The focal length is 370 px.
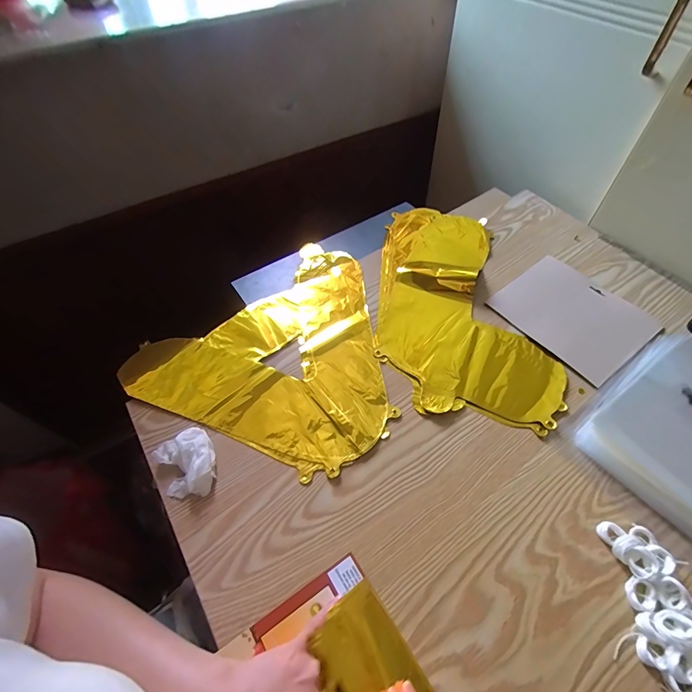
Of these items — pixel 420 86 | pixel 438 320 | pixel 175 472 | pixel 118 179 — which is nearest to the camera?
pixel 175 472

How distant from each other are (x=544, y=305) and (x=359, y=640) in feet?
1.670

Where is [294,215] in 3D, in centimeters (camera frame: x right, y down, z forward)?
(-14.5, -36.8, 103.6)

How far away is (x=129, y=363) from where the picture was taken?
0.548 meters

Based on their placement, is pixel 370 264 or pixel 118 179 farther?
pixel 118 179

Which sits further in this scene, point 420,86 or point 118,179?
point 420,86

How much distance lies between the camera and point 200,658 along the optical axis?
31.5 cm

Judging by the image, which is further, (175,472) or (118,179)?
(118,179)

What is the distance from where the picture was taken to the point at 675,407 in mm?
444

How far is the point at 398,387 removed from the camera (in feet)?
1.634

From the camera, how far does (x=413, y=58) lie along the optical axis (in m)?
1.004

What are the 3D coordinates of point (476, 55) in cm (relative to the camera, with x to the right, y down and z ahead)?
(30.5, -67.8, 85.8)

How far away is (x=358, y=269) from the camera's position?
639 mm

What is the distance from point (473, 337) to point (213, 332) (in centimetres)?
39.3

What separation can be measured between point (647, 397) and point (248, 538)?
50.0cm

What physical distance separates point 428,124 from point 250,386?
97.5cm

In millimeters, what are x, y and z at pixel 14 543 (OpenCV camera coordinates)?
(-256, 152, 284)

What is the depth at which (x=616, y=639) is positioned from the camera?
1.110ft

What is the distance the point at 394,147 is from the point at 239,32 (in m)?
0.516

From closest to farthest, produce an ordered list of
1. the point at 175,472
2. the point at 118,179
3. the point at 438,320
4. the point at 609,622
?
the point at 609,622, the point at 175,472, the point at 438,320, the point at 118,179

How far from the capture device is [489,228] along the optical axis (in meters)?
0.683

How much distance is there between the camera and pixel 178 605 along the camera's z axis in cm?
49.6

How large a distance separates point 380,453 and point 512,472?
15.4cm
